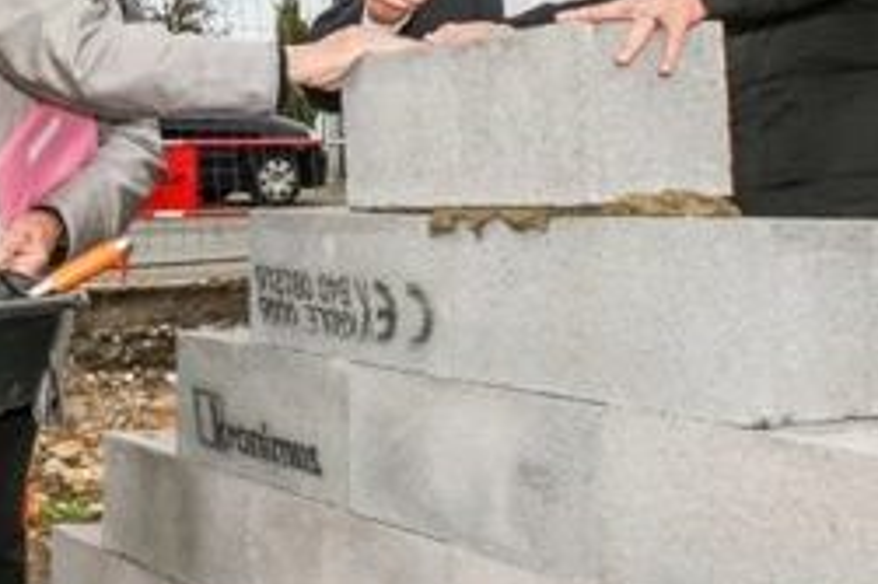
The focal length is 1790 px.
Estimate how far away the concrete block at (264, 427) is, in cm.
293.0
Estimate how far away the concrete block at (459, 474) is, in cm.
239.6
